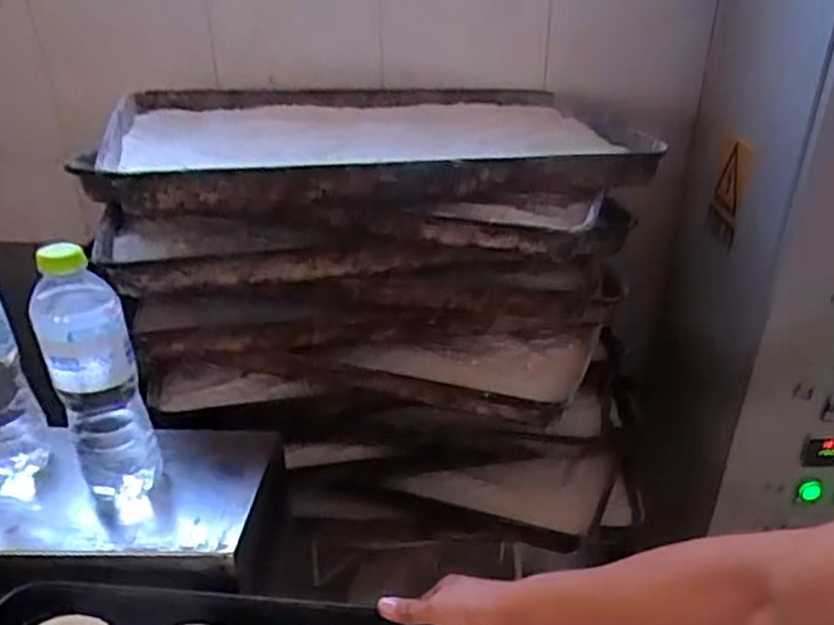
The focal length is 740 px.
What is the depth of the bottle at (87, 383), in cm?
62.3
